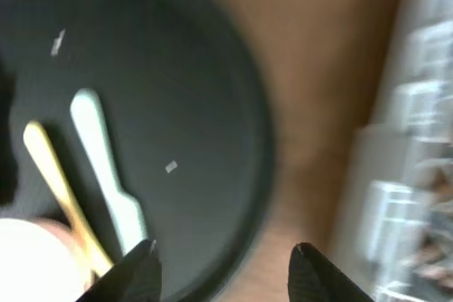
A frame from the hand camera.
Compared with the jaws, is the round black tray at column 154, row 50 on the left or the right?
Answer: Relative to my fingers, the round black tray at column 154, row 50 is on my left.
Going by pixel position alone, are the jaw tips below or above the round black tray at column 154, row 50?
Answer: The jaw tips appear below the round black tray at column 154, row 50 in the picture.
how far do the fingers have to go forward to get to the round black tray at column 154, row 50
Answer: The round black tray at column 154, row 50 lies ahead of the gripper tips, along the gripper axis, by 251 mm.
